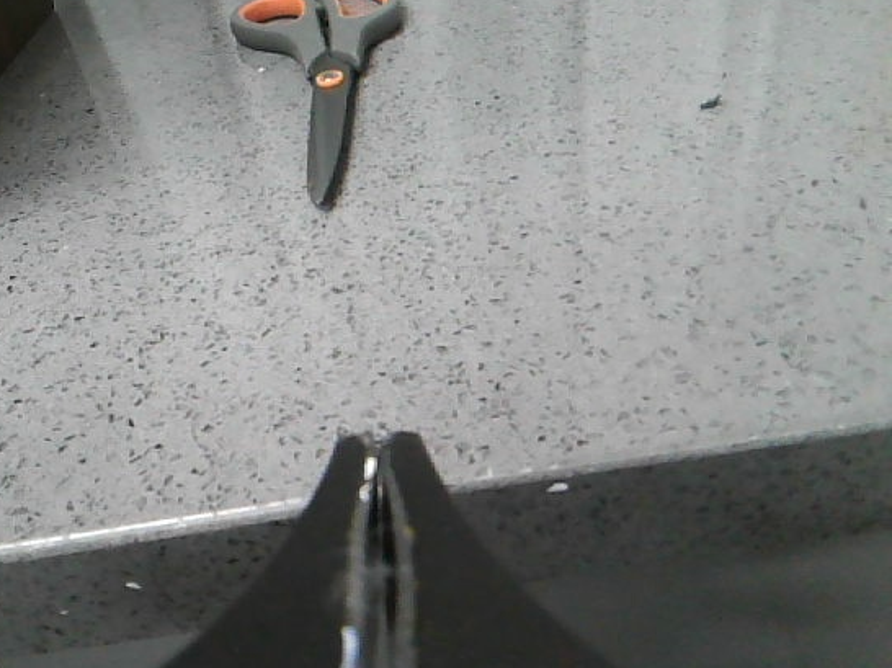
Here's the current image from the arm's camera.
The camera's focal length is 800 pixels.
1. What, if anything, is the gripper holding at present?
Nothing visible.
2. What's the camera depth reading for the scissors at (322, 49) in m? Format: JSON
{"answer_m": 0.338}
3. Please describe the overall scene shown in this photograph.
The photograph looks down on a glossy grey speckled surface with a visible front edge. A pair of dark grey and orange scissors lies near the top, left of centre, and a small dark fragment lies towards the upper right. The dark jaws of a gripper extend into view from the bottom.
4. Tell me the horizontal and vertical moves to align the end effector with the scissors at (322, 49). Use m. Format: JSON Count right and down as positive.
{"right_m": -0.019, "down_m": -0.041}
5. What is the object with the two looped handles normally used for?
It is normally used for cutting materials such as paper, string or fabric.
